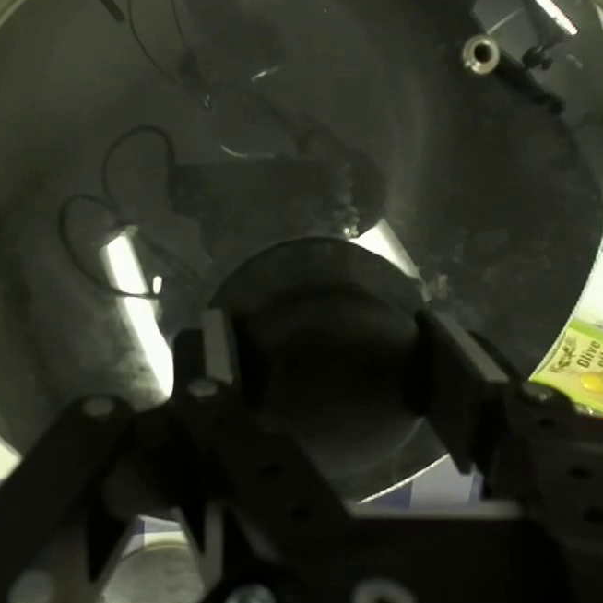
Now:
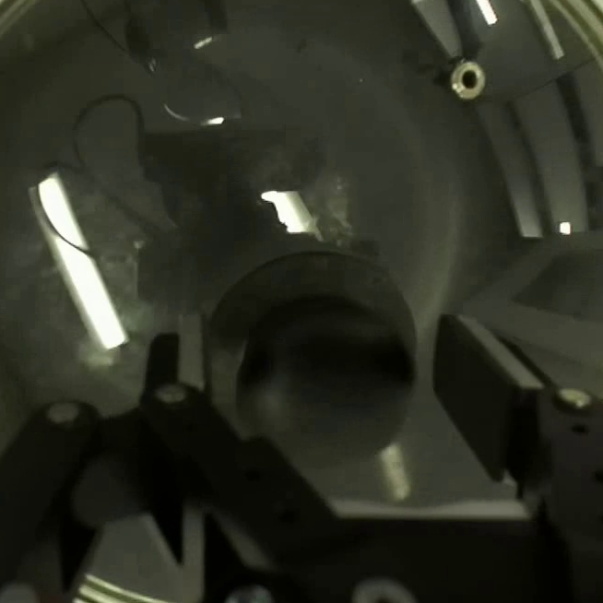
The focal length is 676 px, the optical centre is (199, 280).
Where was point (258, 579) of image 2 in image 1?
on the gripper
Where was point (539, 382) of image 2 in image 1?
on the gripper
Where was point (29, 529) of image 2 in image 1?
on the gripper
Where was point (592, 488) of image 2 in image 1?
on the gripper
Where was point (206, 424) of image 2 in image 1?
on the gripper
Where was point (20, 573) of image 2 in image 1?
on the gripper
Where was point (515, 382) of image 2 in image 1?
on the gripper
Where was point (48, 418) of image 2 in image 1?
on the gripper
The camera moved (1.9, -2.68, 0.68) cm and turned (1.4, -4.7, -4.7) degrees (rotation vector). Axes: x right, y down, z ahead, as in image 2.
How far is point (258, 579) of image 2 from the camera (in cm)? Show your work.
Same point in image 1: it moves with the camera, so can't triangulate
Depth by eye ≈ 8.4 cm
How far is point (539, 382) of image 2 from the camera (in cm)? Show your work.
Same point in image 1: it moves with the camera, so can't triangulate
Depth by eye ≈ 13.2 cm
